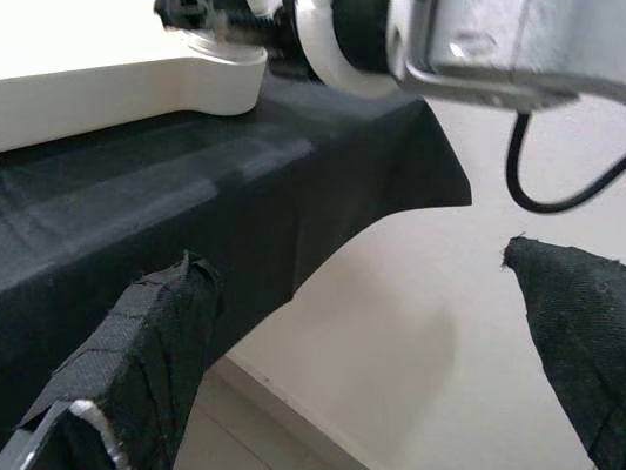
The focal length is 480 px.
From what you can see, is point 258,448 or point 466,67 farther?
point 258,448

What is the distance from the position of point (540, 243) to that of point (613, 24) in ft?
0.183

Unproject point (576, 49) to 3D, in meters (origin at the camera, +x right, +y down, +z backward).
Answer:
(0.064, -0.045, -0.110)

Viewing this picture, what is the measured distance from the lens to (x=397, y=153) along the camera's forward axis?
1.321 ft

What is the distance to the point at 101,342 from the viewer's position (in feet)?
0.233

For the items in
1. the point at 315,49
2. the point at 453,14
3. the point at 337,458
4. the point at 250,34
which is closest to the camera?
the point at 453,14

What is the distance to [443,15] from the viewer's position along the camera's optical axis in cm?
13.0

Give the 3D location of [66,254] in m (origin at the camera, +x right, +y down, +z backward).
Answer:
(-0.098, 0.008, -0.193)

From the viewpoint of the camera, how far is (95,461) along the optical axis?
0.064 metres

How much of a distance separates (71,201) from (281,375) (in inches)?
27.03

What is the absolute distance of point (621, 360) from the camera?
0.224 feet

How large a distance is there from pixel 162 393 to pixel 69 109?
0.218 metres

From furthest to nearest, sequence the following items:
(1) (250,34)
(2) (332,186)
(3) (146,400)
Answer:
(2) (332,186), (1) (250,34), (3) (146,400)

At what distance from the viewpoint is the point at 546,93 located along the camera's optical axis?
12.5 centimetres

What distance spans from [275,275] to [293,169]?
7.2 centimetres

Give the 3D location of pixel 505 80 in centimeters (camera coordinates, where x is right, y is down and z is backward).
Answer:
(5.2, -4.2, -12.5)

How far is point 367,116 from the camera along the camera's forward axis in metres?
0.362

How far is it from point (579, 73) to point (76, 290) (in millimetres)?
192

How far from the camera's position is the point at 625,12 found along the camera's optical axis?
0.104 m

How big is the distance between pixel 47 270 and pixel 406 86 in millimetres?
150

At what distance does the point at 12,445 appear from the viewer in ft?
0.195

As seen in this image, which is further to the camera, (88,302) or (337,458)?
(337,458)

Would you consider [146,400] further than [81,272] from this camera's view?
No
